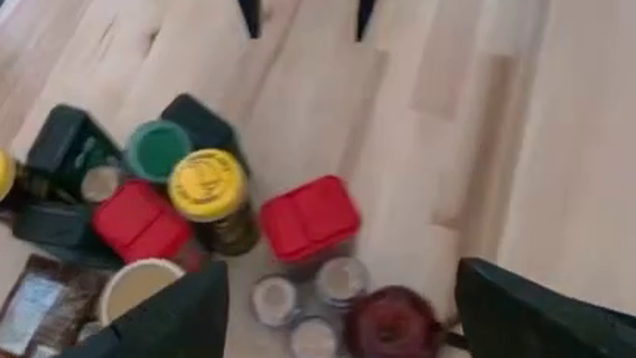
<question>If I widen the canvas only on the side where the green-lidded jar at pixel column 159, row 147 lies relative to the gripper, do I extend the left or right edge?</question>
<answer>left</answer>
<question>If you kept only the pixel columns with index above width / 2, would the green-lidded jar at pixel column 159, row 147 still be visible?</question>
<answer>no</answer>
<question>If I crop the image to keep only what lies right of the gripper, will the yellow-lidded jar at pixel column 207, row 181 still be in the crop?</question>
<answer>no</answer>
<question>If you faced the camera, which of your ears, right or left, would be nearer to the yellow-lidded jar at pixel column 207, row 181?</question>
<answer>right</answer>
